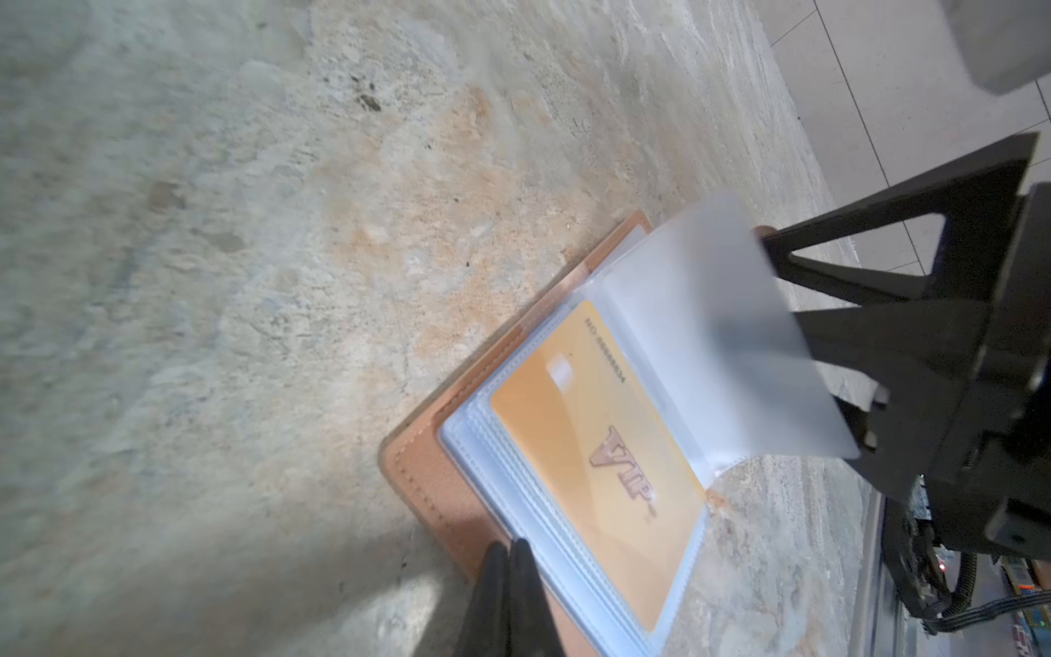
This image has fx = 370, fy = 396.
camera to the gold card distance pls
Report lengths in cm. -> That's 11.2 cm.
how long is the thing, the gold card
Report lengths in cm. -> It's about 8.6 cm long.
